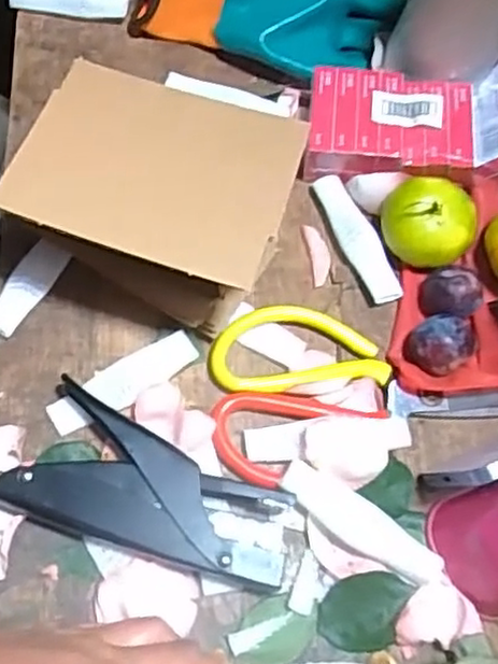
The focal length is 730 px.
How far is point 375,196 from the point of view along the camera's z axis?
46.2cm

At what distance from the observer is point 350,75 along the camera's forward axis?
0.47 meters

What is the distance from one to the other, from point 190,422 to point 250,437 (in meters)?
0.03

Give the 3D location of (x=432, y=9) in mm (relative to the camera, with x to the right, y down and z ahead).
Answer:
(112, -197, 443)

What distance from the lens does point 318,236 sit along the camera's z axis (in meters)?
0.47

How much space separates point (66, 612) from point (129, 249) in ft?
0.62

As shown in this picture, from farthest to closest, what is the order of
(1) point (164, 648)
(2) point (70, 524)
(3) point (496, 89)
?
(3) point (496, 89) → (2) point (70, 524) → (1) point (164, 648)

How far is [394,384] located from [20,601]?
233 millimetres

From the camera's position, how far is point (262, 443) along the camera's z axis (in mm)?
414

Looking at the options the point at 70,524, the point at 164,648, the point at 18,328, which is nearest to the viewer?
the point at 164,648

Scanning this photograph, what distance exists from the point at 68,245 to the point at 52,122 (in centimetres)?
8.1

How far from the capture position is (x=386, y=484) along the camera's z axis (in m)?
0.41

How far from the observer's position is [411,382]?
425 millimetres

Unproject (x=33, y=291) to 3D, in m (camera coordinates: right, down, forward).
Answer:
(-0.131, -0.025, 0.437)

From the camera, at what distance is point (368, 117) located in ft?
1.52

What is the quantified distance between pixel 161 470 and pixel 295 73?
0.28 meters

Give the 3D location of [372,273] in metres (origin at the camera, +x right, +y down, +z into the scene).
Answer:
(0.075, -0.036, 0.454)

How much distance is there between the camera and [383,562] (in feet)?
1.28

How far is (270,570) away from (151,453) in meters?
0.08

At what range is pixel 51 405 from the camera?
1.367 feet

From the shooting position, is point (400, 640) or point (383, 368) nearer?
point (400, 640)

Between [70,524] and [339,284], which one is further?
[339,284]

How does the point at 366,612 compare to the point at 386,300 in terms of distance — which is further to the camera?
the point at 386,300
